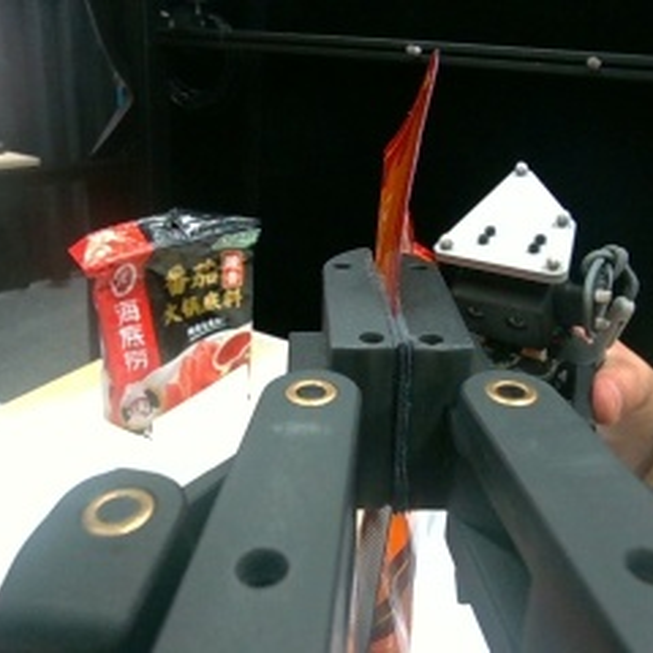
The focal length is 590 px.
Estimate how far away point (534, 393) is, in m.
0.078
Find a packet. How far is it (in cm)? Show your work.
Location: (167, 265)
Edges: (159, 216), (197, 391)
Size in pixels = √((197 - 159)² + (391 - 216)²) = 179 px
Physical size ≈ 15.0 cm
Depth = focal length · physical size / size in pixels = 590 · 15.0 / 179 = 49.4 cm
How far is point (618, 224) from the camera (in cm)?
102.4
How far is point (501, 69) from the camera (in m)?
1.008
